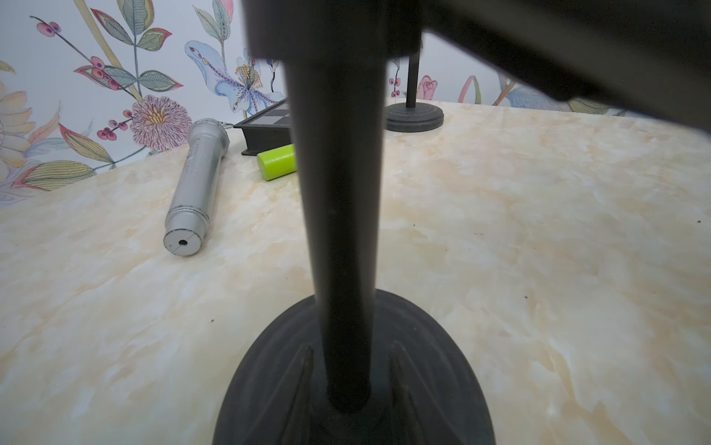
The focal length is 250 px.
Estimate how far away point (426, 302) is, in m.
0.157
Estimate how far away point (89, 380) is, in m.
0.133
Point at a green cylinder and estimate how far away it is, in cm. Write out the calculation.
Position in the image: (275, 162)
Opposite edges: (274, 149), (282, 176)
Apparent span = sqrt((282 - 274)^2 + (176 - 149)^2) = 28 px
Real span ≈ 3.1 cm
Depth = focal length * real span / apparent span = 250 * 3.1 / 28 = 27.7 cm
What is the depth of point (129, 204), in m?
0.279
